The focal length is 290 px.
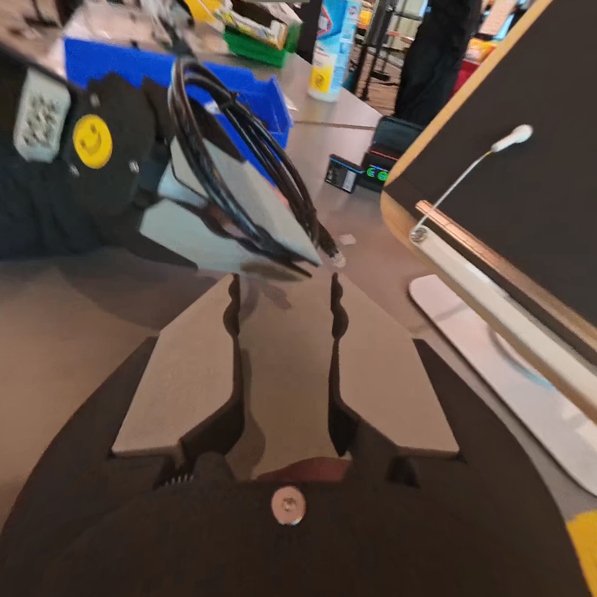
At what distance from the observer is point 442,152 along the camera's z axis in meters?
0.242

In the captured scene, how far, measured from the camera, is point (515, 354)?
0.911ft

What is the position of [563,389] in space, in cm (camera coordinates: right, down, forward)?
(14.8, 5.1, 17.0)

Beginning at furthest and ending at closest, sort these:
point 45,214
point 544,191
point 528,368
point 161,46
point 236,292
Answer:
point 161,46 → point 528,368 → point 45,214 → point 544,191 → point 236,292

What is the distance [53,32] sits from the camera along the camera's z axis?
3.372 metres

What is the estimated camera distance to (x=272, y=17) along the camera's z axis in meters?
0.825

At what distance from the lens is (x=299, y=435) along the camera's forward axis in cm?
19.8

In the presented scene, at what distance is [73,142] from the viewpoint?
0.535 feet

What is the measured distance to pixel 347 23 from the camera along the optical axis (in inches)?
26.39

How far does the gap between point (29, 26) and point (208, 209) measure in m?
5.357

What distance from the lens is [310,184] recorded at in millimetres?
452

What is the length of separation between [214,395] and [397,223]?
0.232 metres

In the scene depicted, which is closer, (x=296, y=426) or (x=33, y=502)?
(x=33, y=502)

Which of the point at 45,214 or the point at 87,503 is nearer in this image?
the point at 87,503

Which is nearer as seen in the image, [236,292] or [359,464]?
[359,464]

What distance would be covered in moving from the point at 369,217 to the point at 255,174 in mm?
299

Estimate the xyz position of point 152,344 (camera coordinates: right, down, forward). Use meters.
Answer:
(-0.045, 0.014, 0.087)

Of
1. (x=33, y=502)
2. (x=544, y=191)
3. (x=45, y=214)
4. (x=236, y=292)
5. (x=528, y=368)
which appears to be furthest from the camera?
(x=528, y=368)

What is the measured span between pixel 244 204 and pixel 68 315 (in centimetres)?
18.0

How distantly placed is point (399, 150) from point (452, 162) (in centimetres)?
27.9

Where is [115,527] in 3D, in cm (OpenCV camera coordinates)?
(-2.9, 3.7, 4.5)

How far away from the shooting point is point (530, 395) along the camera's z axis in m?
0.256

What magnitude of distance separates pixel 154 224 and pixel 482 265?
0.213 meters
